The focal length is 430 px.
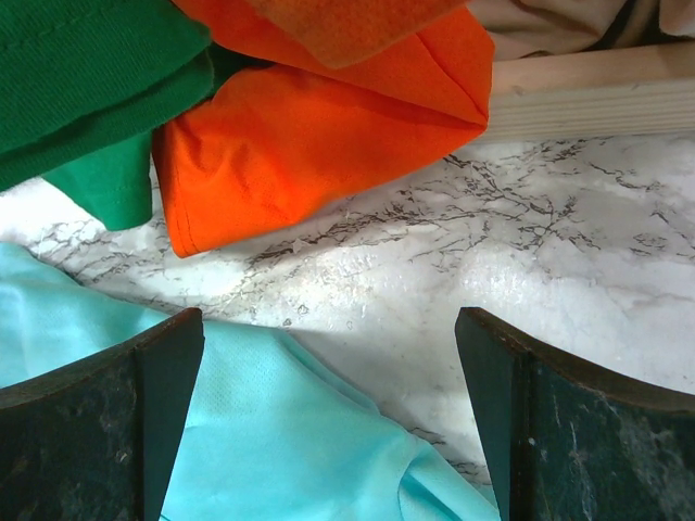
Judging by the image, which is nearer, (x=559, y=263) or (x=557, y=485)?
(x=557, y=485)

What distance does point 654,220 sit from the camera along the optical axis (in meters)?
0.204

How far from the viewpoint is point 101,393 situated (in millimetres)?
86

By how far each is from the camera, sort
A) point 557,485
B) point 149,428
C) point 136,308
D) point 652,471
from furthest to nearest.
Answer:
point 136,308, point 149,428, point 557,485, point 652,471

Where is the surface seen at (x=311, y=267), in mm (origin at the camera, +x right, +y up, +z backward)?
(-22, -3, -245)

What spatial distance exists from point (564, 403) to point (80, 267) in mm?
305

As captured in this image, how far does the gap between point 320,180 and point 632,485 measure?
0.158 meters

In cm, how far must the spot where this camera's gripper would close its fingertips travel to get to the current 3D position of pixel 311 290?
9.6

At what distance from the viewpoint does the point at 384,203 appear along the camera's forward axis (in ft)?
0.786

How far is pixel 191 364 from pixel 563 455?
0.349 feet

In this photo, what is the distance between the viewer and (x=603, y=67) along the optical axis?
168 millimetres

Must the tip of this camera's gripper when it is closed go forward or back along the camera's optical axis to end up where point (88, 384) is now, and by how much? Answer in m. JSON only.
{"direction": "back", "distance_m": 0.067}

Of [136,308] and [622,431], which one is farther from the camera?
[136,308]

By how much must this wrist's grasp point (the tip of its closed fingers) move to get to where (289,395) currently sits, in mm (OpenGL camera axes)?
(-19, -40, -36)

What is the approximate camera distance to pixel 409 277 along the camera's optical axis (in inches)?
9.08

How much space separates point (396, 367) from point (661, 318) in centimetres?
12.8

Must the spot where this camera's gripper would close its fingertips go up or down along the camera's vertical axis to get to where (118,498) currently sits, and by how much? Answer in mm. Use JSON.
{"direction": "down", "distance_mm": 33}

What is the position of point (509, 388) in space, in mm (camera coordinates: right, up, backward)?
(39, -31, -104)

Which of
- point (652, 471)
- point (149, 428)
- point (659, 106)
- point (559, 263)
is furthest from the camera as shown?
point (559, 263)

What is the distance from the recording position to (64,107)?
0.076 m

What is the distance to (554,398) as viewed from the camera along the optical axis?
3.25 inches

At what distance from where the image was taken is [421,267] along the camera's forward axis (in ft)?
0.753

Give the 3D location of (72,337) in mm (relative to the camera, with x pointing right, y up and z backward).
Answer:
(-141, -38, -215)

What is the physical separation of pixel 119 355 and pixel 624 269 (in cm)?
21.5

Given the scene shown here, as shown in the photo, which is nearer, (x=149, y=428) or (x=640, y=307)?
(x=149, y=428)

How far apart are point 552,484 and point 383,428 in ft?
0.358

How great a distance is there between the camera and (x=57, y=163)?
8.2cm
